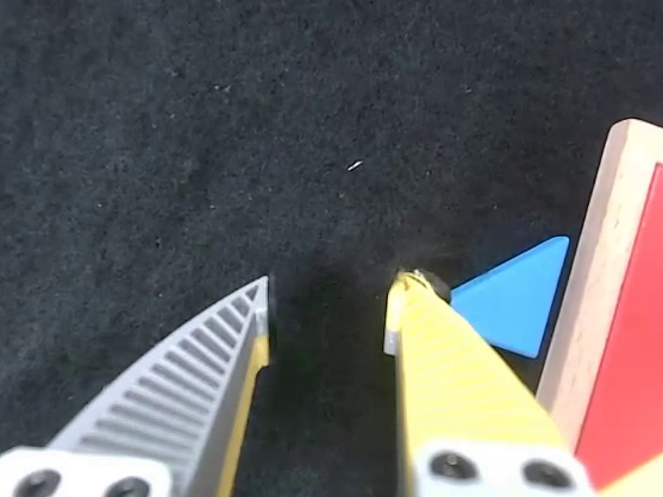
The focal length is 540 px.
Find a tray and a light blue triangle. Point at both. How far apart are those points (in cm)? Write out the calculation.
Tray: at (588, 280), depth: about 14.5 cm
Light blue triangle: at (512, 289), depth: about 14.3 cm
Offset in the image plane: about 2.1 cm
Depth offset = 14.5 - 14.3 = 0.2 cm
Distance = sqrt(offset in the image plane^2 + depth offset^2) = sqrt(2.1^2 + 0.2^2) = 2.1 cm
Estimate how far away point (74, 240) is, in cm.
13.8
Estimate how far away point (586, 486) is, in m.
0.070
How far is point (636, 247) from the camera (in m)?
0.146
